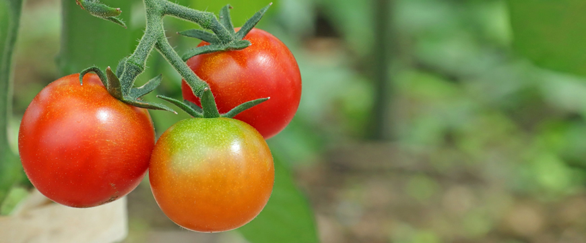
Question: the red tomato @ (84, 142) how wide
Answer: approx. 3 cm

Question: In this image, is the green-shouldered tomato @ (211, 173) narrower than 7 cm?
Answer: yes

